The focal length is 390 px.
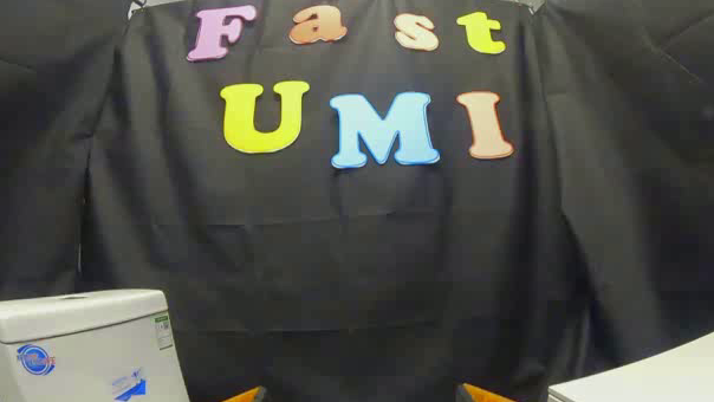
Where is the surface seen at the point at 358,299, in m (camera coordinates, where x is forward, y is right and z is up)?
(1.137, 0.004, -0.342)

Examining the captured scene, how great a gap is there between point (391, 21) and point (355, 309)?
130.5 centimetres

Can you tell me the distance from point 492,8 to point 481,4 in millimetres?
57

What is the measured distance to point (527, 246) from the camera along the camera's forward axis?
1.186 meters

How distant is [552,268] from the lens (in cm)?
111.9

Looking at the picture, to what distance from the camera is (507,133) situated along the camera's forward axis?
129.7cm

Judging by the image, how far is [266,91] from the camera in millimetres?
1362

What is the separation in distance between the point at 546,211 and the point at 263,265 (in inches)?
37.15

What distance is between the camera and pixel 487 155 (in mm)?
1272

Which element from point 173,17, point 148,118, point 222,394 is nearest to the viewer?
point 222,394

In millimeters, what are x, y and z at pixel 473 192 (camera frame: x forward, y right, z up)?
(1237, 383, 38)

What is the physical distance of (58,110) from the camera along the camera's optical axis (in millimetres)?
1042

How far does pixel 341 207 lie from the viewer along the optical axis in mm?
1225

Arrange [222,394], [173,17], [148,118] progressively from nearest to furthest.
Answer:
1. [222,394]
2. [148,118]
3. [173,17]

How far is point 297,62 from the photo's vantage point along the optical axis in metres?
1.416

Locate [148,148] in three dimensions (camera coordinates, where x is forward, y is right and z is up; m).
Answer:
(1.226, -0.739, 0.227)

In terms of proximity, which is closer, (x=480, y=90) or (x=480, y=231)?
(x=480, y=231)

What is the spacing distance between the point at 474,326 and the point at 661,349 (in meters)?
0.596

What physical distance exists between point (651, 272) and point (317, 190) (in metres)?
1.019

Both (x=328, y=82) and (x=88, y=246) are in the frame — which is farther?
(x=328, y=82)

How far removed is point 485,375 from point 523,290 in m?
0.345

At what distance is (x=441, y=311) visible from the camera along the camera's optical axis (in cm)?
112.9

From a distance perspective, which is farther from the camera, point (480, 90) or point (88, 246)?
point (480, 90)
